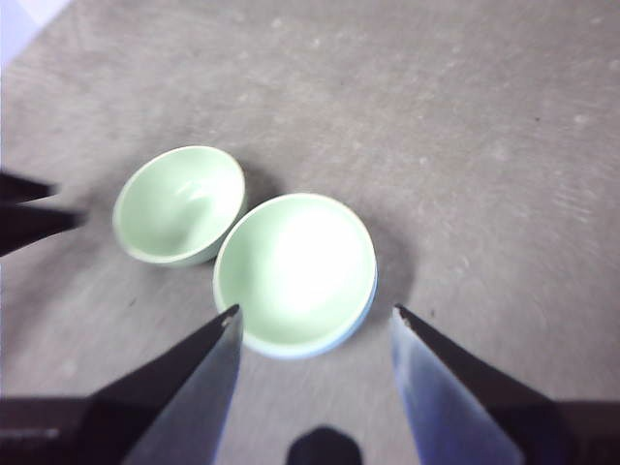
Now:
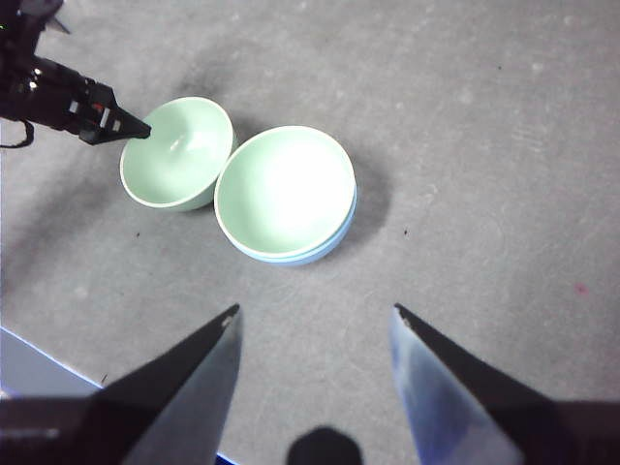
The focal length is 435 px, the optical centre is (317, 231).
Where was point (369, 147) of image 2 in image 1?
[390, 209]
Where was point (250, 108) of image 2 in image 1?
[258, 158]
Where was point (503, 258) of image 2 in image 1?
[548, 352]
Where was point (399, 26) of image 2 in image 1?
[422, 68]
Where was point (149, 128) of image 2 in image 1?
moved
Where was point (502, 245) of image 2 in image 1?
[547, 336]
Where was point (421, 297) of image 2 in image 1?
hidden
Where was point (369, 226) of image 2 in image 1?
[391, 304]
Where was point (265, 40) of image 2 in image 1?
[276, 81]
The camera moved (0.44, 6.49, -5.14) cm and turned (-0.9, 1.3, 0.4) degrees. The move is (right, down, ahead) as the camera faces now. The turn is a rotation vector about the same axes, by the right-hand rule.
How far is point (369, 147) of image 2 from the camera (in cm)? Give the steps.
Same point in image 1: (390, 209)
Lens distortion: small
Corrected for the turn = (390, 209) rotated by (0.9, -1.3, -0.4) degrees = (380, 202)
Disparity in y = 202 - 147 = 55 px
Pixels from centre = 202 - 231 = -29 px
Depth = (focal length · move down - pixels from centre · move ahead) / disparity = (435 · 6.49 - (-29) · (-5.14)) / 55 = (2823.15 - 149.06) / 55 = 2674.09 / 55 = 48.6 cm
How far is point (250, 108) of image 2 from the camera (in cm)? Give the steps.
Same point in image 1: (258, 158)
Lens distortion: small
Corrected for the turn = (258, 158) rotated by (0.9, -1.3, -0.4) degrees = (247, 151)
Disparity in y = 151 - 108 = 43 px
Pixels from centre = 151 - 231 = -80 px
Depth = (focal length · move down - pixels from centre · move ahead) / disparity = (435 · 6.49 - (-80) · (-5.14)) / 43 = (2823.15 - 411.2) / 43 = 2411.95 / 43 = 56.1 cm
